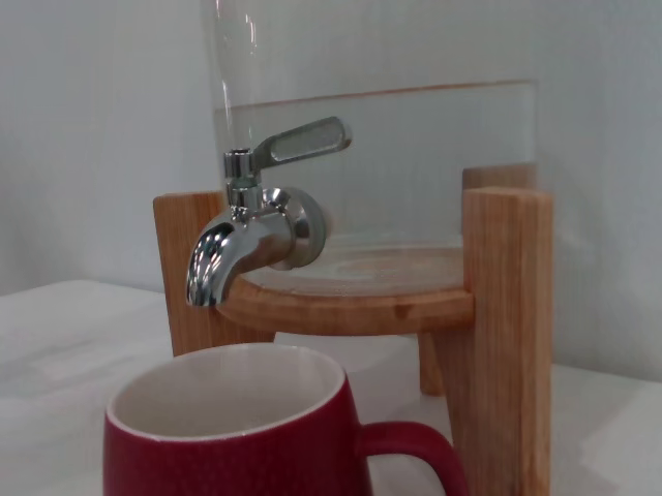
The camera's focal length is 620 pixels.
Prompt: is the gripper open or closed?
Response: can't tell, the gripper isn't visible in this photo.

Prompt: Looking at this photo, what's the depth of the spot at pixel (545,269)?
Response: 0.221m

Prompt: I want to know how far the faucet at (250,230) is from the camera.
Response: 0.226m

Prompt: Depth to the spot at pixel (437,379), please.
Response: 0.384m

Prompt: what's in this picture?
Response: a dark red mug with a white inside sits below the metal tap of a clear drink dispenser on a wooden stand, on a white surface.

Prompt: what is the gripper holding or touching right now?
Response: no gripper is in view, so there's no way to tell if it's holding or touching anything.

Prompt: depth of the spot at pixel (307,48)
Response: 0.241m

